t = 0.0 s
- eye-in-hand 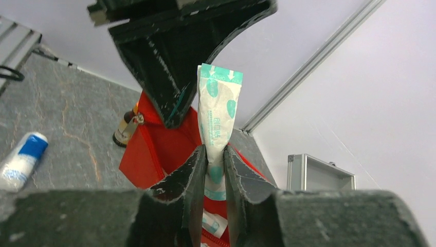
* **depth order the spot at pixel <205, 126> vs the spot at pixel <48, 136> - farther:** spot at pixel <48, 136>
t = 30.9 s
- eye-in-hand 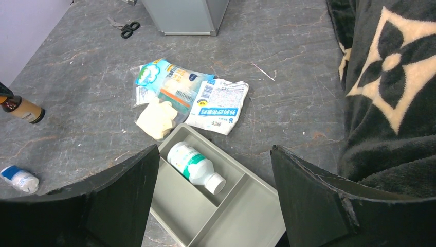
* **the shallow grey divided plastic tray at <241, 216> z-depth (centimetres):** 33.6
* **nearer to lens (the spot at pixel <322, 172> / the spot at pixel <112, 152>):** spot at pixel <322, 172>
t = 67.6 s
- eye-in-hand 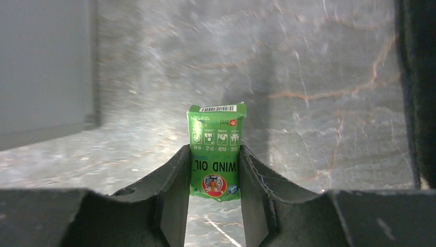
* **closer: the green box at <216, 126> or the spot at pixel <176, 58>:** green box at <216, 126>
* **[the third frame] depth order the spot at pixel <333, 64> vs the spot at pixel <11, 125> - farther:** spot at pixel <333, 64>
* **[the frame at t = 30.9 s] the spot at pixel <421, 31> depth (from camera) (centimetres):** 21.2
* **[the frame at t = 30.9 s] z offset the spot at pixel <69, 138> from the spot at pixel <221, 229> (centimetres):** 16.3
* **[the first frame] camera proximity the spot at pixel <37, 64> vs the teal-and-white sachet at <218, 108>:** teal-and-white sachet at <218, 108>
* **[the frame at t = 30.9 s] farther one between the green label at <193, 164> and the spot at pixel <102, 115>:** spot at pixel <102, 115>
